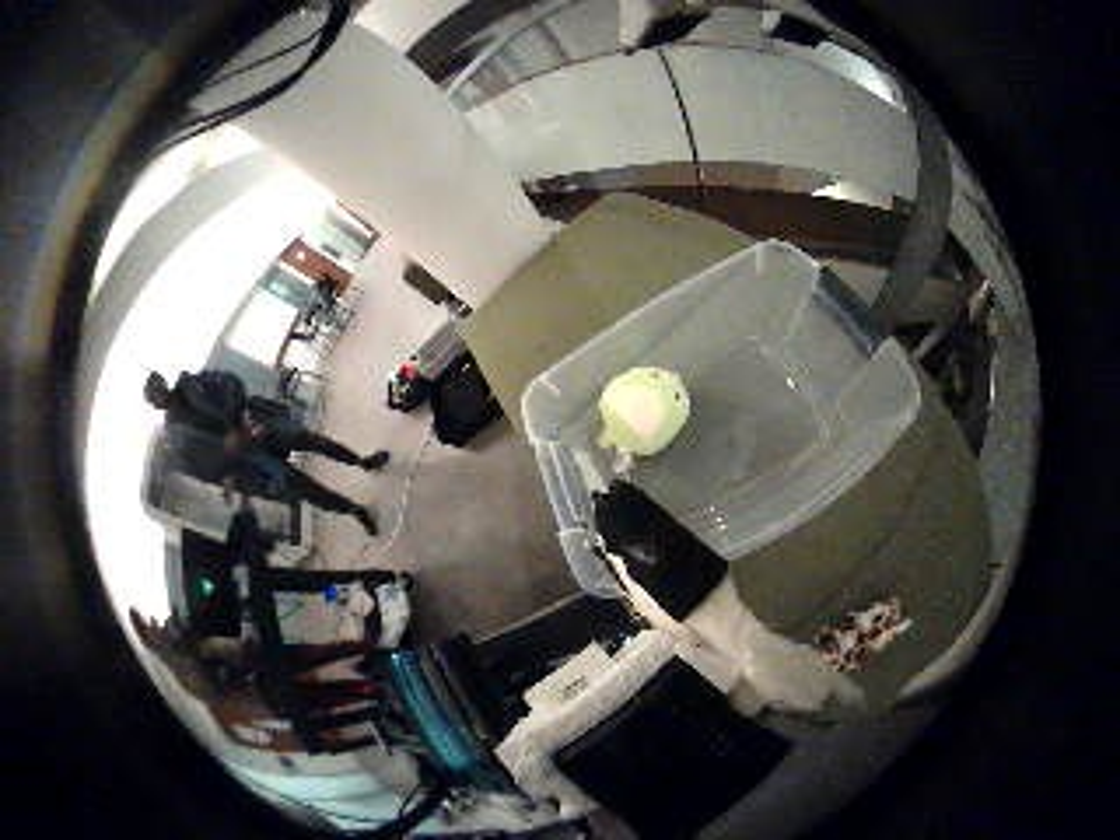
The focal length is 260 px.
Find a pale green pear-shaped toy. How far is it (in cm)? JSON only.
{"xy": [642, 404], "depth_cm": 36.3}
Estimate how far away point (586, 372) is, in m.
0.42
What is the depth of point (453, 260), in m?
0.89
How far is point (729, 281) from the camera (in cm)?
32.4
